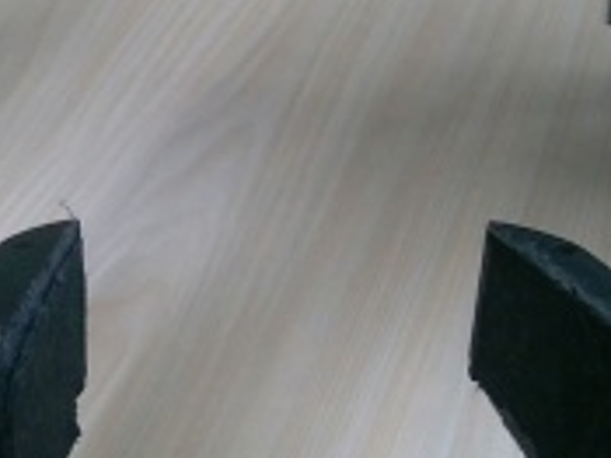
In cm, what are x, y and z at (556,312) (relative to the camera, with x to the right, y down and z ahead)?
(2.7, 0.9, 8.8)

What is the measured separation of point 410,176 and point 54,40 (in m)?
0.189

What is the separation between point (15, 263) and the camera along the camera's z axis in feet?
0.279

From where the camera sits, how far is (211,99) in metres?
0.367

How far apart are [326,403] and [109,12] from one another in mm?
236

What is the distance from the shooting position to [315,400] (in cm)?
28.7

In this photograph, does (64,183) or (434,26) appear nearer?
(64,183)

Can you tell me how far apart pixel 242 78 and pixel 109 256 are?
123 millimetres

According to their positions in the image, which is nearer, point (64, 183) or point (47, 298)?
point (47, 298)

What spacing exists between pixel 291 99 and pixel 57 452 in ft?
1.007

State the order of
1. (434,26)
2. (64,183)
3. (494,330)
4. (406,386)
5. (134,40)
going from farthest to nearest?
(434,26)
(134,40)
(64,183)
(406,386)
(494,330)

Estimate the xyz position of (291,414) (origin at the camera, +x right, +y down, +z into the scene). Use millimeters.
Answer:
(-6, 69, 282)

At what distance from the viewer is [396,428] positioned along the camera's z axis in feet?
0.941

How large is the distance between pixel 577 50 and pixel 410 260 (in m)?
0.182

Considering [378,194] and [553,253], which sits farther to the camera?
[378,194]

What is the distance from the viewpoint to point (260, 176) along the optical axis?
344 millimetres

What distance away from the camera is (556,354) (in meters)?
0.088

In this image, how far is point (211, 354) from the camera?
11.40 inches

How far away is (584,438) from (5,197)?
282 mm

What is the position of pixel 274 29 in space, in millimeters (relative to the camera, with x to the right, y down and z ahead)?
(-17, -106, 403)

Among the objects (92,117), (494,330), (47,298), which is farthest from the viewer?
(92,117)

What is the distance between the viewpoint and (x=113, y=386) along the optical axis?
0.275 m

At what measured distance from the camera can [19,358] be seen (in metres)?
0.071
